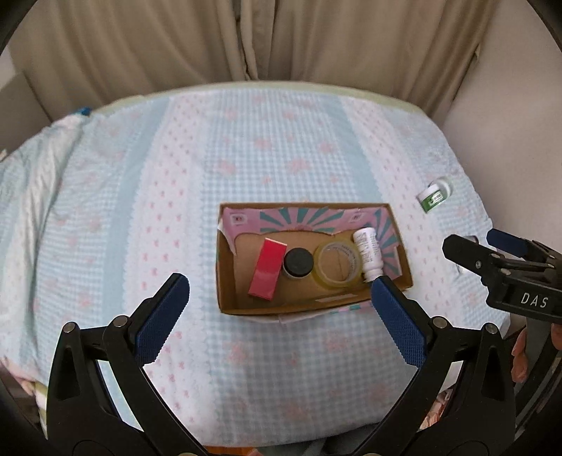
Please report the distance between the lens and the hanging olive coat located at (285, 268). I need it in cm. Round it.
Not in frame
From the camera's viewpoint, is the open cardboard box located at (225, 281) closer in than the spot at pixel (302, 280)? (yes/no)
Yes
Point to a white bottle, then give the depth in cm.
(367, 253), 39 centimetres
Work out whether the spot at pixel (262, 51) or the spot at pixel (327, 315) is the more distant one.
spot at pixel (262, 51)
Give a pixel on a green-labelled jar, and its distance along the optical axis in cm.
(435, 198), 46 centimetres
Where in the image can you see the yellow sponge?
Not in frame
distance camera the bed located at (281, 147)
I need it in cm. Round it.
53
Please tell me the depth of the spot at pixel (131, 271) as seen from the camera. I need it in cm. Round it.
35
